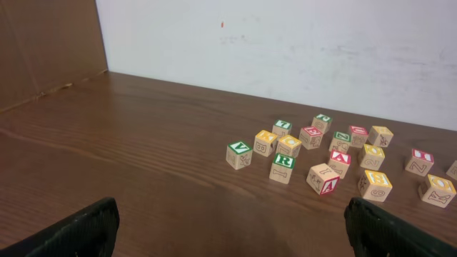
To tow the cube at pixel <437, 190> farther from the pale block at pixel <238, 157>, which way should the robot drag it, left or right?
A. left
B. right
B
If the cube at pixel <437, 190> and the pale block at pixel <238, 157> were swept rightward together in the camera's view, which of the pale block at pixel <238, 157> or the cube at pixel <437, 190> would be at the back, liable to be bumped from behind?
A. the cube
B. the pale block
B
